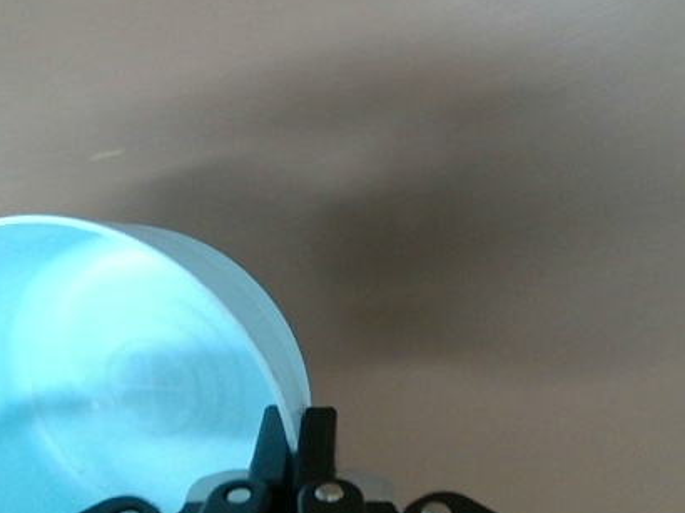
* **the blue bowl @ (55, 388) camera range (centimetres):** 18.7
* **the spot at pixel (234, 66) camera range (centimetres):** 26.0
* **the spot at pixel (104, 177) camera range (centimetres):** 29.0
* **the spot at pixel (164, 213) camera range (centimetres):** 28.8
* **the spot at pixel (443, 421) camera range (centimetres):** 28.8
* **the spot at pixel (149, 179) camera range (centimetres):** 28.5
